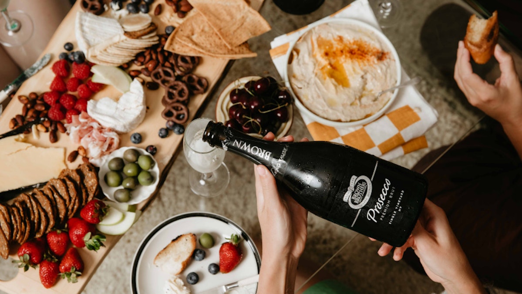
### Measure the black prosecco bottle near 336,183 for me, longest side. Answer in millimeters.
roughly 273 millimeters

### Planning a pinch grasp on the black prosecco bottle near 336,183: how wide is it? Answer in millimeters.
roughly 89 millimeters

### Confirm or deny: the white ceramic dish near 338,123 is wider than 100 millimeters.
yes

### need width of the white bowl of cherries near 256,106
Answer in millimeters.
roughly 120 millimeters

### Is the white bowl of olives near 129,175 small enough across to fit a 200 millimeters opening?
yes

